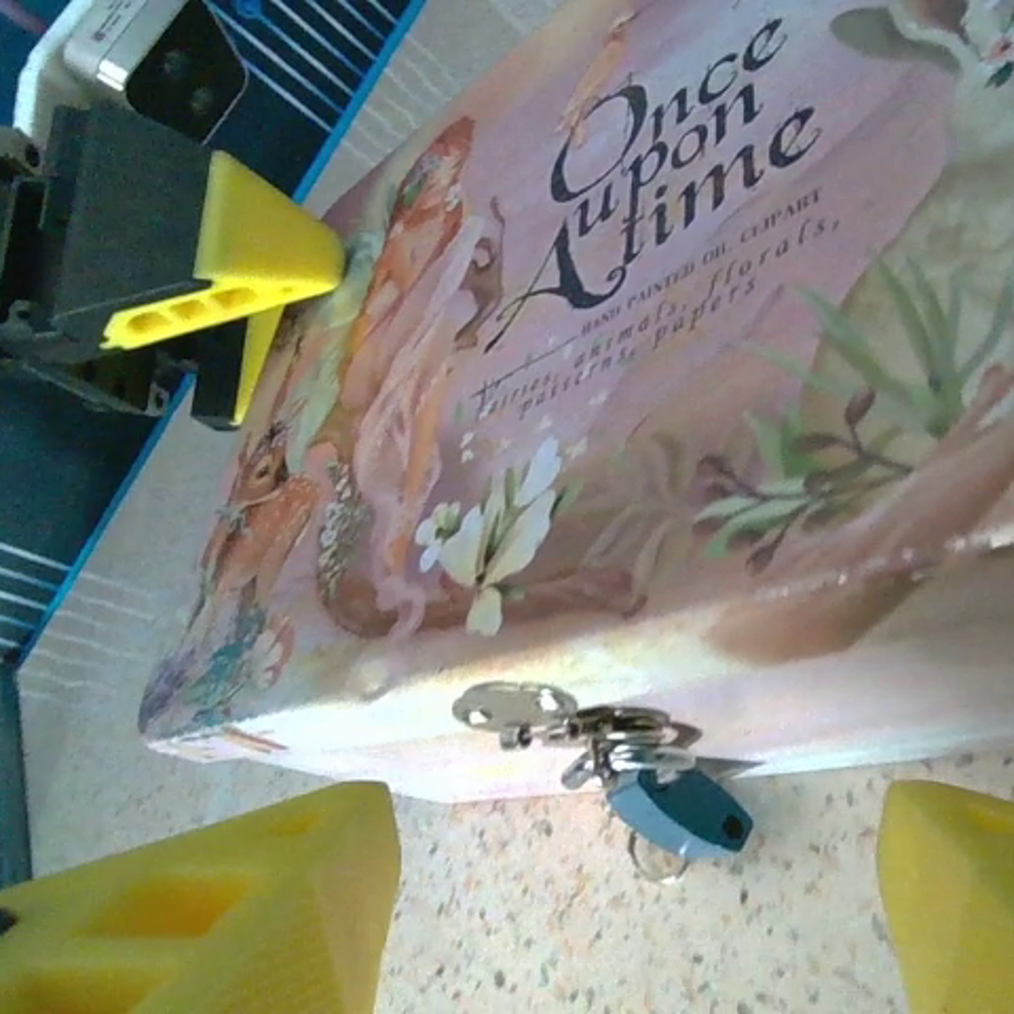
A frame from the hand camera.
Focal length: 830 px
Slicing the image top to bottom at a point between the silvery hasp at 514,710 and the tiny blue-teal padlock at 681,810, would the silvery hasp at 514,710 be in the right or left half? Left.
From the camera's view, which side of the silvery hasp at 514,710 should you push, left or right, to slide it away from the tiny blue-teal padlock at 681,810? Right.
